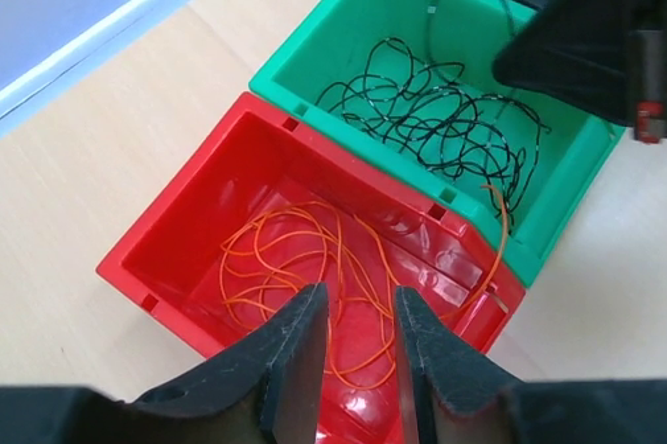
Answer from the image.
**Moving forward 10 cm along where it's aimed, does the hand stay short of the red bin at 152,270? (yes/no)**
No

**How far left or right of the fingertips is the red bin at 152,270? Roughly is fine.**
4 in left

